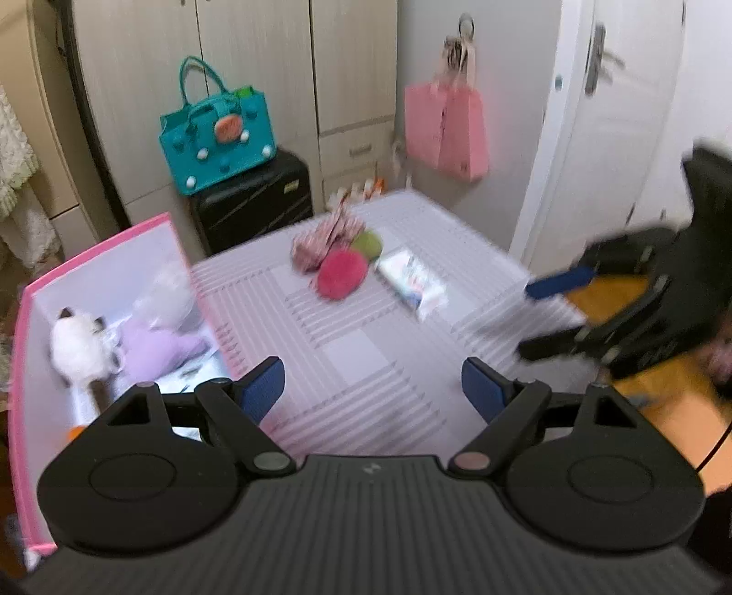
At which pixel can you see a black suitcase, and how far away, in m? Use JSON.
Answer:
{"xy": [254, 202], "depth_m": 0.891}

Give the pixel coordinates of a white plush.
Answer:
(78, 350)

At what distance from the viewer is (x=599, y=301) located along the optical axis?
1222 mm

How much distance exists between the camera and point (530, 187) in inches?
34.31

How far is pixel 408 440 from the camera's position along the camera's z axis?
10.56 inches

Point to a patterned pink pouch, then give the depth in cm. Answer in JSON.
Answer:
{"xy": [323, 236], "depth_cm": 36.6}

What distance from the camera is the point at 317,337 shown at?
1.143 ft

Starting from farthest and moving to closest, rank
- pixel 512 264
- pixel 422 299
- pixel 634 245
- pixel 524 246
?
pixel 524 246 → pixel 512 264 → pixel 422 299 → pixel 634 245

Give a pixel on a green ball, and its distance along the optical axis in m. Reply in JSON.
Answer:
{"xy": [368, 244], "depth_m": 0.406}

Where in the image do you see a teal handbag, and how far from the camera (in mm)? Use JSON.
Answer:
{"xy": [217, 131], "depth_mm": 725}

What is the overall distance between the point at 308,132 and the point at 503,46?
0.71 m

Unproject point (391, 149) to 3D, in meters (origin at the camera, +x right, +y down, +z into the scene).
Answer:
(0.091, -0.531, 1.303)

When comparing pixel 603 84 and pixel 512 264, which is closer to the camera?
pixel 512 264

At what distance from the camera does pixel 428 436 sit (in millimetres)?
270

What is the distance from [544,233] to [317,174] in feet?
2.78

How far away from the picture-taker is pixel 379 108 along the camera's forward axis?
119.9 cm

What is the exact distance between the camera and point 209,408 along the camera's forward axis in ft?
0.26

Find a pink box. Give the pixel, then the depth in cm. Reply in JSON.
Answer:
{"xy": [114, 273], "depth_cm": 30.6}

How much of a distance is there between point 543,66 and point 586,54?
0.16 m

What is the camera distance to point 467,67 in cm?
83.1

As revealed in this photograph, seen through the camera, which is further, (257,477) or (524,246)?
(524,246)

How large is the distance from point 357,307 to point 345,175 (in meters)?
1.04

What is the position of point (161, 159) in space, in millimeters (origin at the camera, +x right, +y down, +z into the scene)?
(-624, -367, 843)
